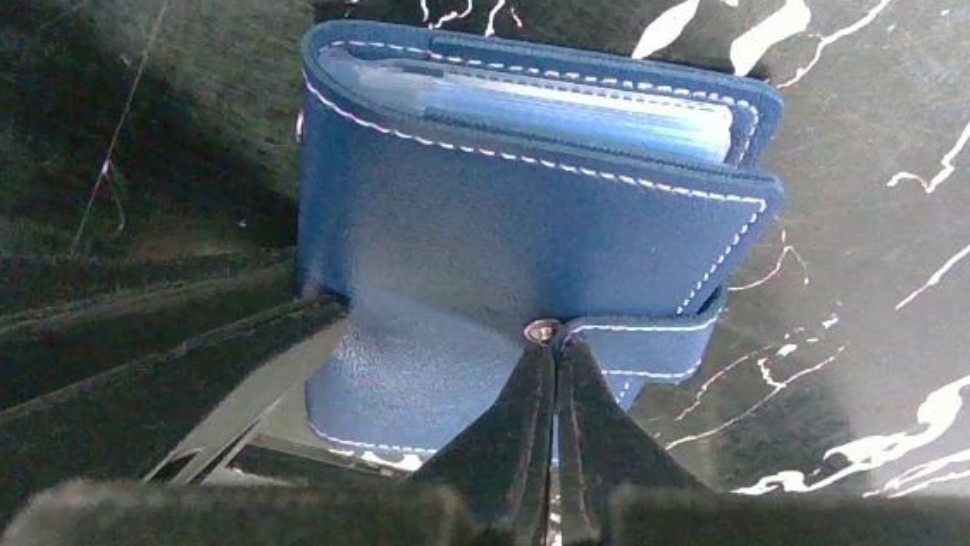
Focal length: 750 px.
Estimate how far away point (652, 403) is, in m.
0.202
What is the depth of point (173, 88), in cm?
11.7
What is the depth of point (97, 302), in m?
0.114
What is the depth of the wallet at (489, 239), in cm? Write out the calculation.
Physical size ≈ 7.9 cm
Endpoints: (300, 236), (750, 244)
Apparent size = √((750 − 300)² + (244 − 236)²) = 450 px
Depth = focal length × physical size ÷ apparent size = 750 × 7.9 ÷ 450 = 13.2 cm
